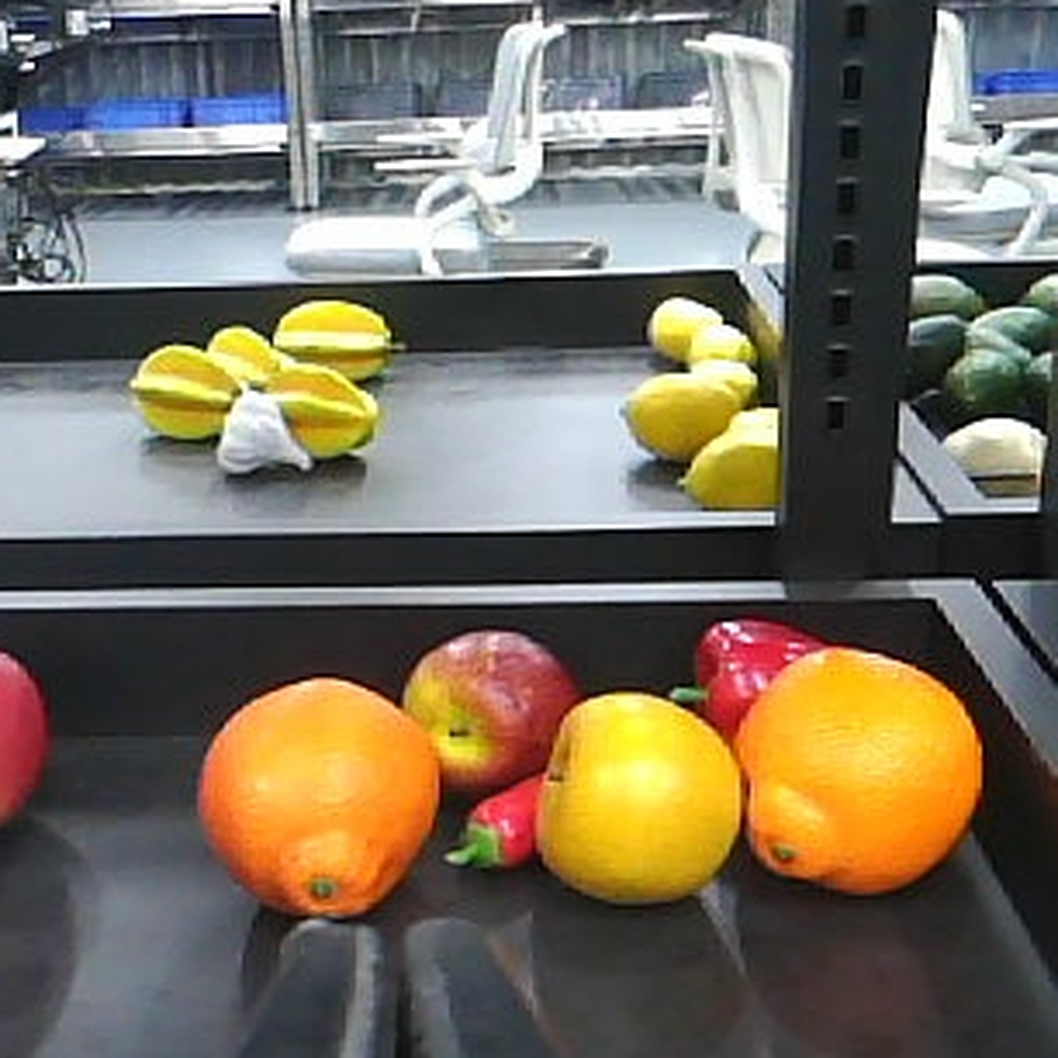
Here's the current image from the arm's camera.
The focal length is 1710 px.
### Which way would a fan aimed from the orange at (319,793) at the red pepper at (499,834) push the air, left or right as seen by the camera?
right

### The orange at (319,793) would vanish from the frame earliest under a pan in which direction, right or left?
right

